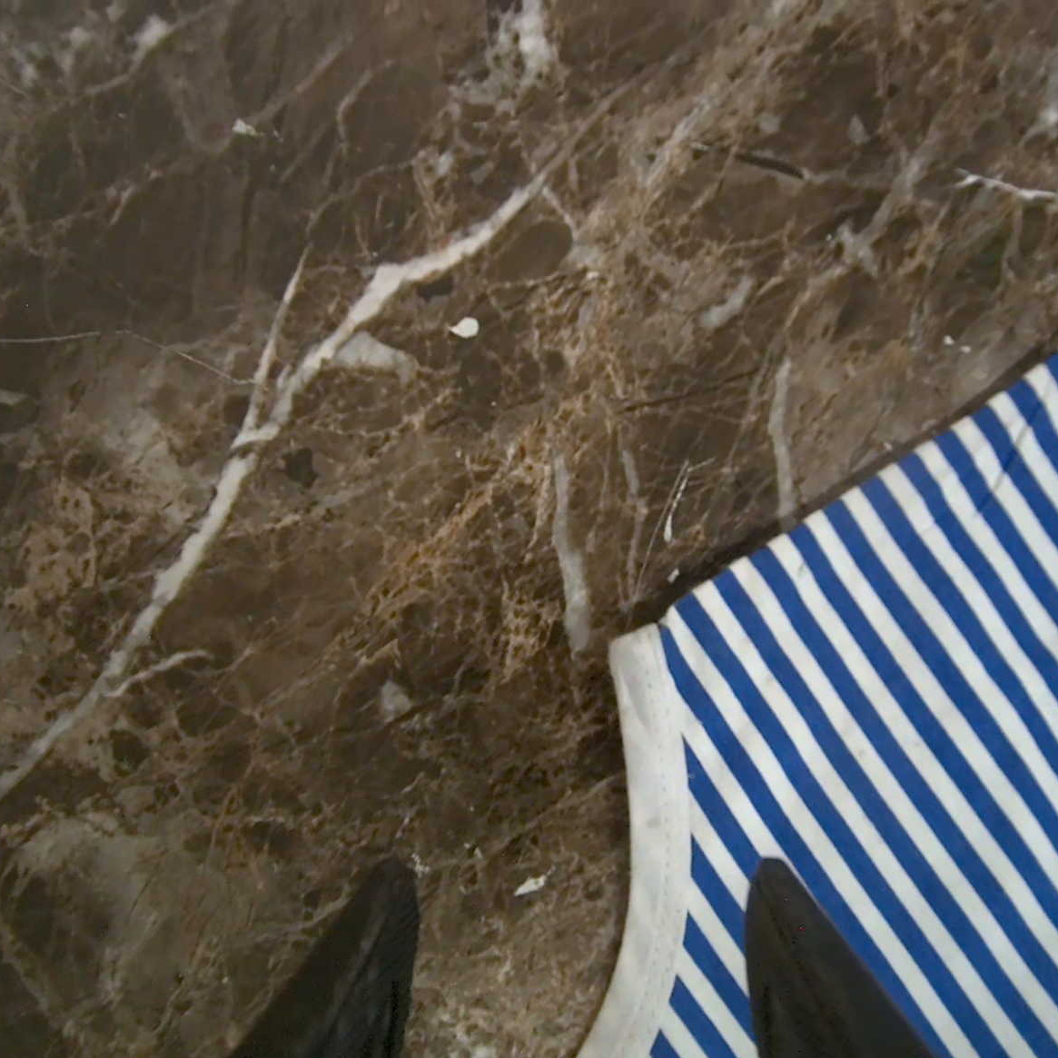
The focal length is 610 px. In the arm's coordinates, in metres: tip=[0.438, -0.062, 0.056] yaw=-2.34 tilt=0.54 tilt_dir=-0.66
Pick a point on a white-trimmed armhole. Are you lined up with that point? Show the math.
White-trimmed armhole: at (651, 709)
Going straight down, the gripper lands at: (593, 795)
Offset right in the image ≈ 0.012 m
Offset up in the image ≈ 0.020 m
Image right, in the arm's axes = (cos(yaw), sin(yaw)) = (cos(-2.34), sin(-2.34)) = (-0.696, -0.718)
Image up, in the arm's axes = (-sin(yaw), cos(yaw)) = (0.718, -0.696)
Move = offset right · image right + offset up · image up = 0.012 · (-0.696, -0.718) + 0.020 · (0.718, -0.696) = (0.006, -0.023) m
New position = tip + move = (0.438, -0.062) + (0.006, -0.023) = (0.444, -0.085) m
Length of the move = √(0.006² + (-0.023)²) = 0.024 m
Lined up (within 0.02 m)? 0.024 ≥ 0.02, so no
